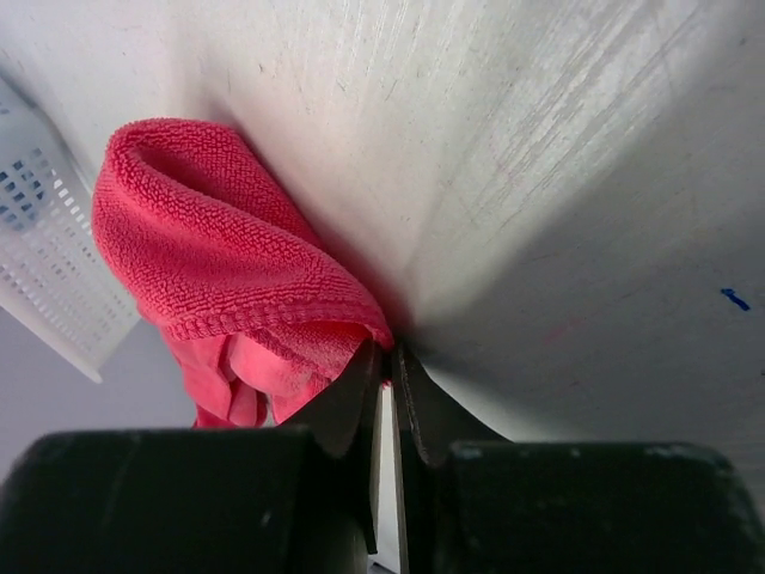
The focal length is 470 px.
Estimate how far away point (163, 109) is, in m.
0.169
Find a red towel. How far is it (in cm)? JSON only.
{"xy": [261, 317], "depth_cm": 11.7}
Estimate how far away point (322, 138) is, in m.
0.108
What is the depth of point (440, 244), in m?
0.101
